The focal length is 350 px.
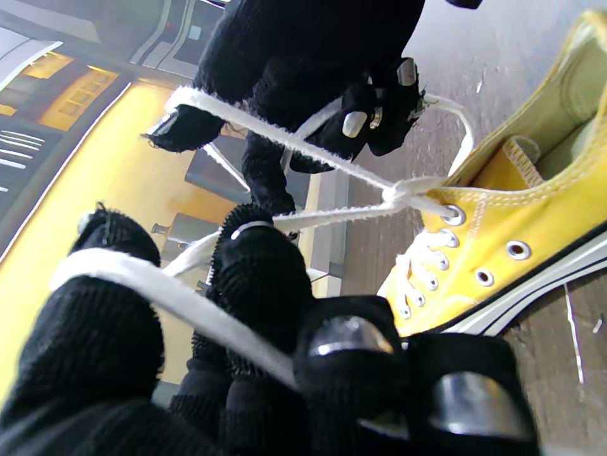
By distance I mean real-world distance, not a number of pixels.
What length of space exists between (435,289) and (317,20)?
0.137m

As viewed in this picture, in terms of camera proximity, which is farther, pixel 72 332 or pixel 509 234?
pixel 509 234

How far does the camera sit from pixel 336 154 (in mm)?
172

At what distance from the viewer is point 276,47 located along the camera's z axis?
14.4cm

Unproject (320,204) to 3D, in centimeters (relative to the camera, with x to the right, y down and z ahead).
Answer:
(3.0, -4.0, 61.8)

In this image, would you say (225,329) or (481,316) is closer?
(225,329)

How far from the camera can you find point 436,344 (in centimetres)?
6.5

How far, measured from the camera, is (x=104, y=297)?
2.42 inches

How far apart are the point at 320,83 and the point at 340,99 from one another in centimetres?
1.2

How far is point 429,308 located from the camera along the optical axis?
188mm

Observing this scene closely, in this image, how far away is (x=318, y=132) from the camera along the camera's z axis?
180mm

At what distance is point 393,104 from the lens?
19.3 centimetres

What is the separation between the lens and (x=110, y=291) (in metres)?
0.063

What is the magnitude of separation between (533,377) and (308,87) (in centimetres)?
17.5

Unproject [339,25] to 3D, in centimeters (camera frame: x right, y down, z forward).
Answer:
(1.5, -8.8, 15.5)

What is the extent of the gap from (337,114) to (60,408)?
0.504 feet

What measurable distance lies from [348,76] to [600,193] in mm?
113

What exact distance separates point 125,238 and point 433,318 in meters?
0.164

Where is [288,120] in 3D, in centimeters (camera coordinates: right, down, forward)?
(-0.8, -5.5, 18.0)

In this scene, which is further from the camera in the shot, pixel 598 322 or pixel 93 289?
pixel 598 322

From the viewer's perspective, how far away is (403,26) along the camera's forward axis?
6.86 inches
